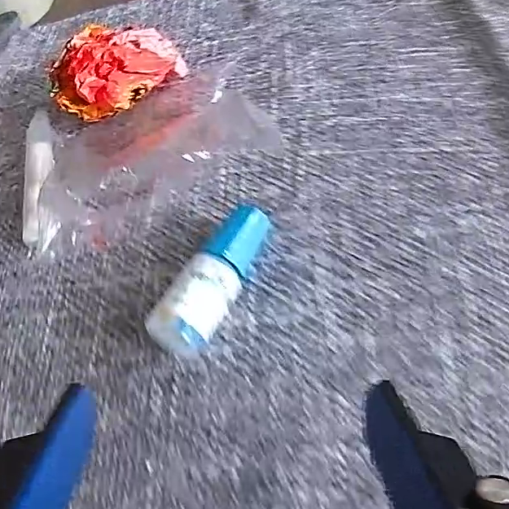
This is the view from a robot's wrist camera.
After turning the picture upside down, would the small blue-capped bottle located at (206, 282) end up nearer the bottom edge than the white tube?
1) no
2) yes
1
To slide the white tube to the nearest side edge of the photo, which way should it move, left or right?
1) right
2) left
2
Which way would a fan aimed from the small blue-capped bottle located at (206, 282) at the white tube push the air, right or left as seen by the camera?
1) left
2) right
1
